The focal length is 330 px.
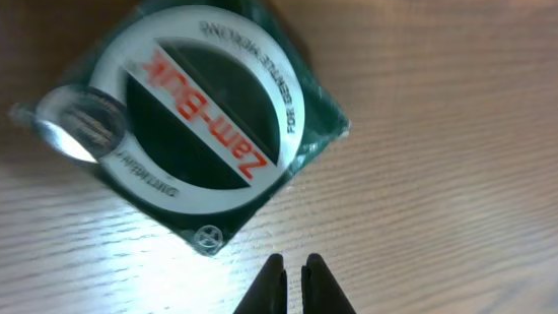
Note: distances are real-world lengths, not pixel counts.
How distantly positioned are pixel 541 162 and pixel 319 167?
151 mm

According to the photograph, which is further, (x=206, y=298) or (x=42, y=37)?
(x=206, y=298)

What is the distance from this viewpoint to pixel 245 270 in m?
0.137

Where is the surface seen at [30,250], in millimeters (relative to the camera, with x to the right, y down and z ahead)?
(-78, 29, 106)

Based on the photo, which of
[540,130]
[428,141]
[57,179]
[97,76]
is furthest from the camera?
[540,130]

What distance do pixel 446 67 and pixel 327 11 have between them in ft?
0.210

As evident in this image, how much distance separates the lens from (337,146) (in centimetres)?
13.4

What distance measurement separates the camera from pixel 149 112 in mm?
79

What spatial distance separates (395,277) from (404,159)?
0.223 feet

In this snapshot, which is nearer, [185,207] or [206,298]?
[185,207]

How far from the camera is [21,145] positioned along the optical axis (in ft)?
0.315

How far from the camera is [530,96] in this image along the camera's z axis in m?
0.167

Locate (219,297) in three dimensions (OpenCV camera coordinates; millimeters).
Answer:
(-24, 58, 137)

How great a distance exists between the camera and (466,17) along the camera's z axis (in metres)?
0.137

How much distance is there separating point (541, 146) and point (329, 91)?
0.484ft

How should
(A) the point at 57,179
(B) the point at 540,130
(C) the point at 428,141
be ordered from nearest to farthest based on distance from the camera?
(A) the point at 57,179
(C) the point at 428,141
(B) the point at 540,130

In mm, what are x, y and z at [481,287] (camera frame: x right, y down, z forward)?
(131, 84, 207)

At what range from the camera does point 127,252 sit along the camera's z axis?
0.117 meters

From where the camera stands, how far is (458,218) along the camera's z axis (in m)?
0.177

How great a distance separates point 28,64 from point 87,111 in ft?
0.109

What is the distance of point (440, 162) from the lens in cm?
15.8

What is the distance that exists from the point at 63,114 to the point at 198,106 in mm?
29

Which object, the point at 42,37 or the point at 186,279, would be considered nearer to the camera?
the point at 42,37
